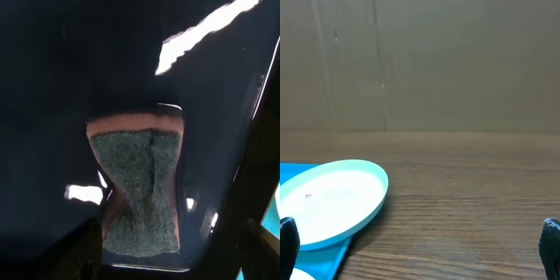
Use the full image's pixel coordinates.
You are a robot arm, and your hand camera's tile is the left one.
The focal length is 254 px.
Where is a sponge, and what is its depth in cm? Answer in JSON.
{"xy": [138, 190], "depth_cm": 14.8}
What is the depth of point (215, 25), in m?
0.14
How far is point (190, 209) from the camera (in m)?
0.18
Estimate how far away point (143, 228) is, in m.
0.16
